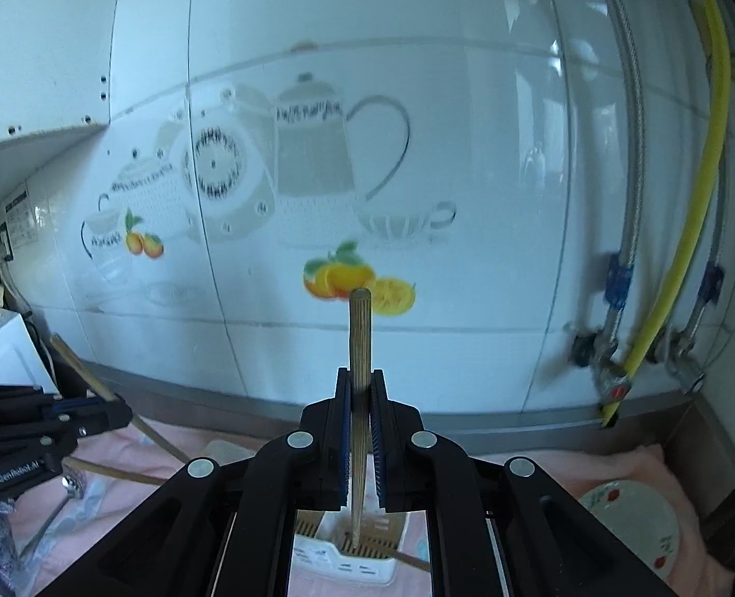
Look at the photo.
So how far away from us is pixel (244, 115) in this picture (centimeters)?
around 22.5 centimeters
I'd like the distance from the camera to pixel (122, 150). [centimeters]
around 24.4 centimeters
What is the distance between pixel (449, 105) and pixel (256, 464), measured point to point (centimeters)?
around 24.9 centimeters
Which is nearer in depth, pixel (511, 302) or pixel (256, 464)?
pixel (256, 464)
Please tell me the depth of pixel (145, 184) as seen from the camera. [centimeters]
around 26.0 centimeters
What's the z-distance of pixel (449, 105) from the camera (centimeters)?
around 20.5 centimeters
